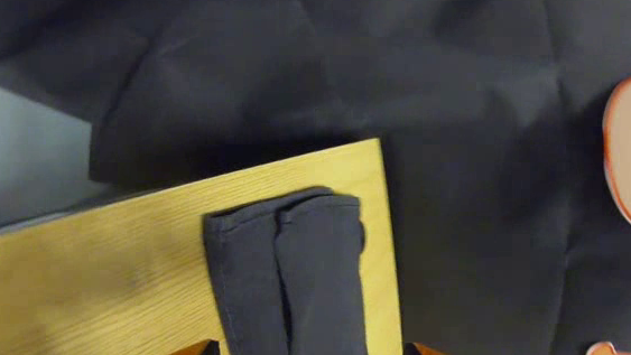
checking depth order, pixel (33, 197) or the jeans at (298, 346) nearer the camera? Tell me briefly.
That's the jeans at (298, 346).
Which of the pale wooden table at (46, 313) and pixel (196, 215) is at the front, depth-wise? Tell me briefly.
That's the pale wooden table at (46, 313).
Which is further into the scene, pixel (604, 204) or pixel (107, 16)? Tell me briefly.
Pixel (107, 16) is the more distant one.
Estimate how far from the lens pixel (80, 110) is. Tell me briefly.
About 0.794 metres.
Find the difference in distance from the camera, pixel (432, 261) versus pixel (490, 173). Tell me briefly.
About 0.089 metres.
